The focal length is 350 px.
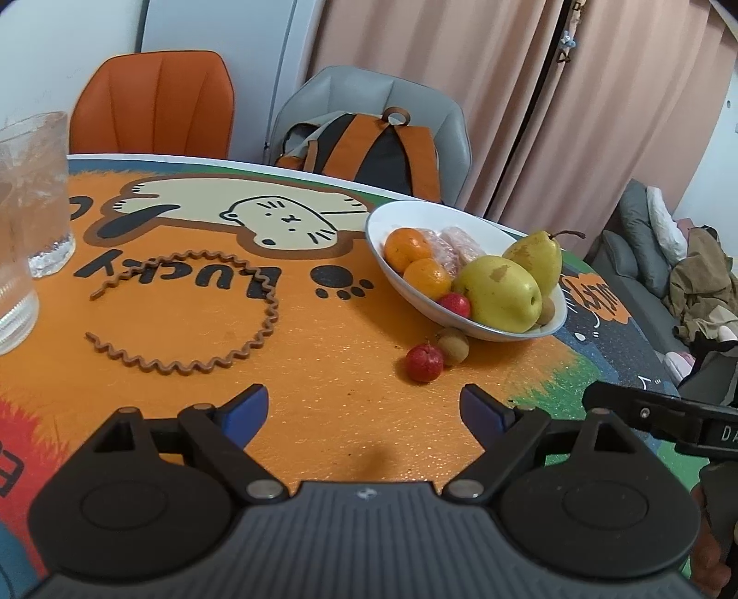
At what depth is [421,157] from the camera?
688 mm

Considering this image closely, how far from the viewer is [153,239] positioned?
10.51 inches

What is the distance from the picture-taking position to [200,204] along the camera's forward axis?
330mm

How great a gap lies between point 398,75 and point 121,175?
1278mm

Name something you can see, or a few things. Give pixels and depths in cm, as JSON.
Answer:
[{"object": "brown wavy hairband", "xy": [194, 314], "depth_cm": 22.0}, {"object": "backpack", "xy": [369, 148], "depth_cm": 67.5}, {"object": "white bowl", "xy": [392, 212], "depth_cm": 33.6}, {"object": "loose red fruit", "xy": [425, 363], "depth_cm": 22.0}, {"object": "small red fruit", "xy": [455, 305], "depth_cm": 24.8}, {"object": "orange chair", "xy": [152, 102], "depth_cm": 69.4}]

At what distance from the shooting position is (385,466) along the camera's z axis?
176 mm

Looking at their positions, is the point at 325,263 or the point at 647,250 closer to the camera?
the point at 325,263

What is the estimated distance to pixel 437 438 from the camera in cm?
19.9

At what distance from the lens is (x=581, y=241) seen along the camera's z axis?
1781mm

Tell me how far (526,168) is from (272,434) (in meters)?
1.693

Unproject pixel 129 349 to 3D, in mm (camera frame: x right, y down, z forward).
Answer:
(-152, 27, 182)

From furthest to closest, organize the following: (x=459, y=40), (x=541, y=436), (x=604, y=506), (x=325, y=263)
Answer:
(x=459, y=40), (x=325, y=263), (x=541, y=436), (x=604, y=506)

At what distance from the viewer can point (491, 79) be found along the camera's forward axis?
120.9cm

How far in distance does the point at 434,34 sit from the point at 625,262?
158.5 centimetres

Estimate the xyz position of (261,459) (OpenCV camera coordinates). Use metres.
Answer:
(-0.054, 0.080, 0.161)

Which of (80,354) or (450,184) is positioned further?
(450,184)

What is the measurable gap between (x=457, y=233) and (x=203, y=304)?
266mm

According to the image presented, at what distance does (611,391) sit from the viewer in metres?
0.139
